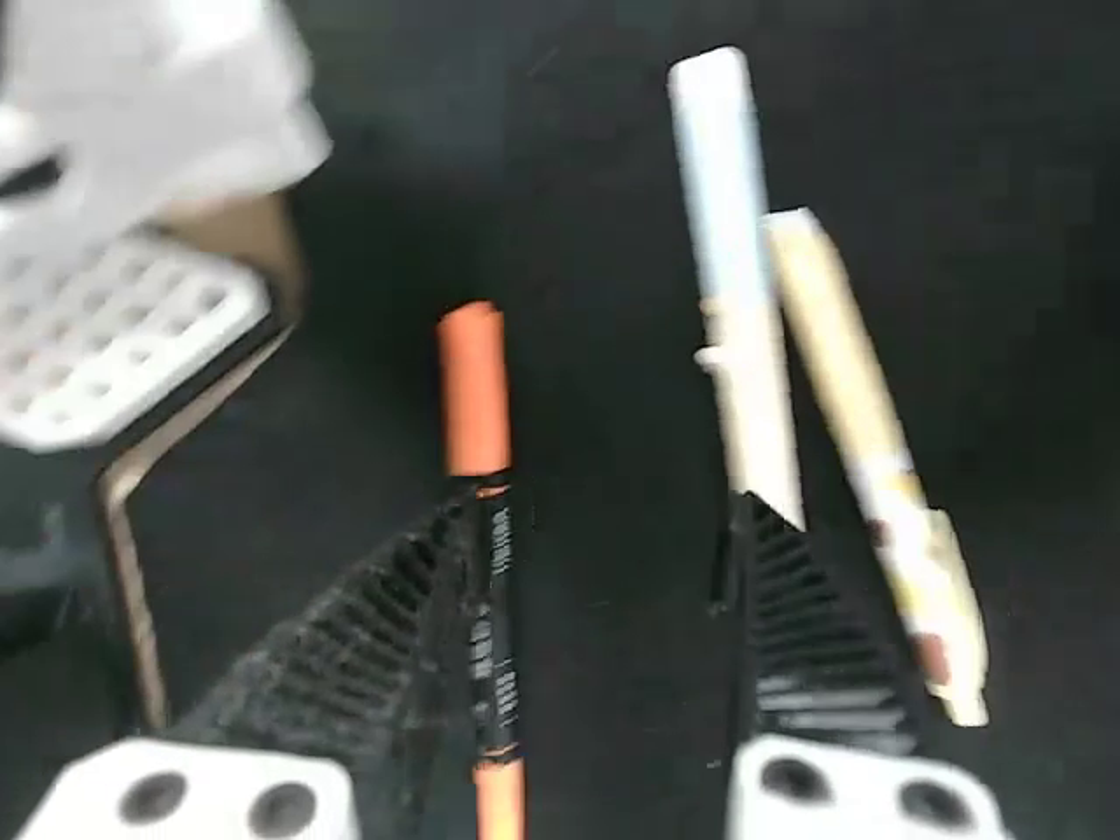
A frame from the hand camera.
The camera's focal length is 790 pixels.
Which direction, as seen by the camera, would carry the orange pen located at [473, 392] toward the yellow pen located at [868, 454] rather than away from it: right or left? right
Would the white pen located at [727, 263] have to move leftward in the image to sit directly above or below the orange pen located at [473, 392]? yes
